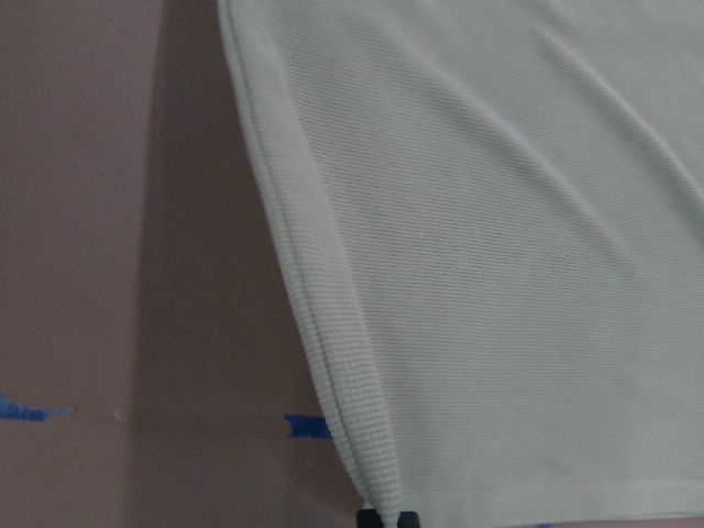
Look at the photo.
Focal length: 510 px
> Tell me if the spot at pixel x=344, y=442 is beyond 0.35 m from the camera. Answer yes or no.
no
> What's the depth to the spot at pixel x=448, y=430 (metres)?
0.27 m
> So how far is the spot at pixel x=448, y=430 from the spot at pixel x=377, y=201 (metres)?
0.12 m
